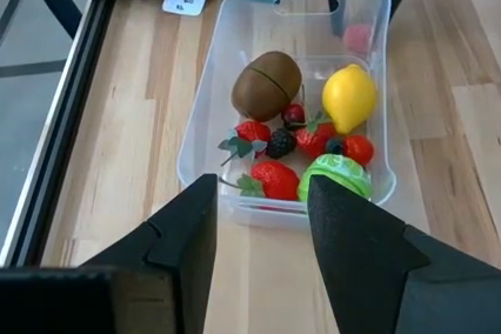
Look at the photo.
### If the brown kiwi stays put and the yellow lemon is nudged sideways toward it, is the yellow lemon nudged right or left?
left

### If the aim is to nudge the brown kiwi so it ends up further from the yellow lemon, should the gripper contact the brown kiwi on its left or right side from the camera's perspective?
right

